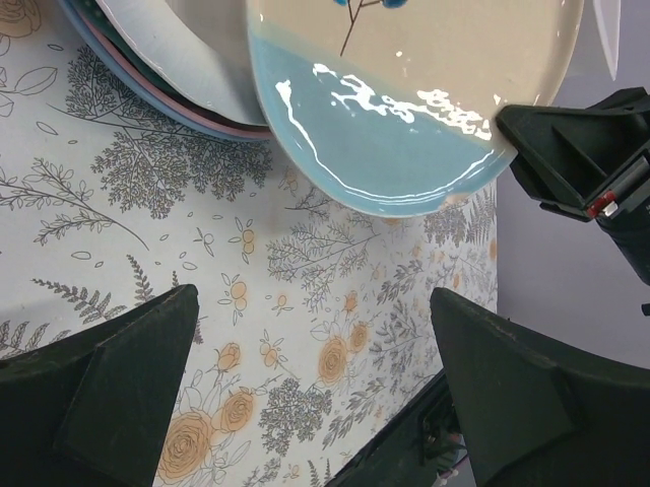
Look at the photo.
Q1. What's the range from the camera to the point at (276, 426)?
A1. 29.8 centimeters

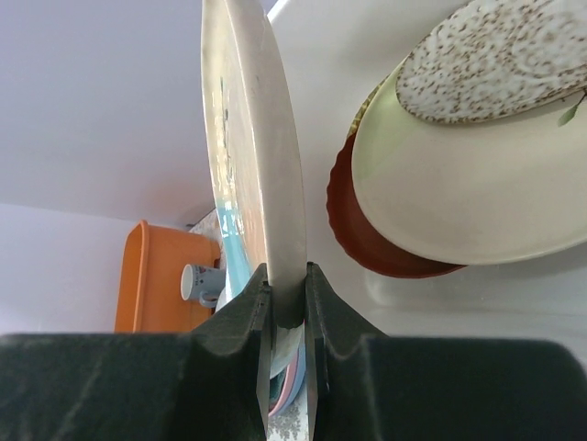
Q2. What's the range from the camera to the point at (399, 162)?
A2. 27.9 centimeters

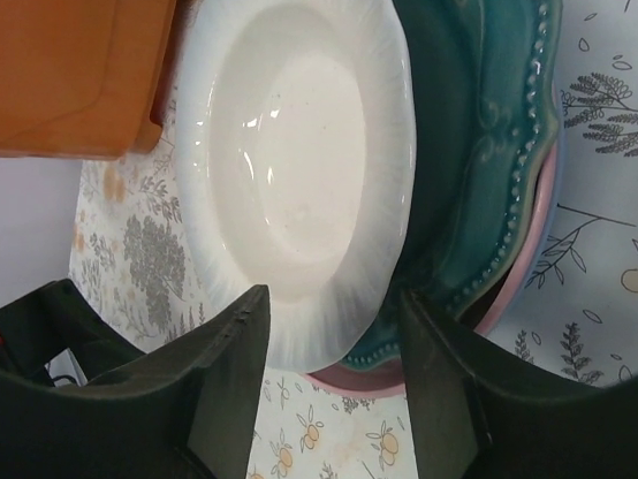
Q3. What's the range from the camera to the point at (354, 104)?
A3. 18.5 centimeters

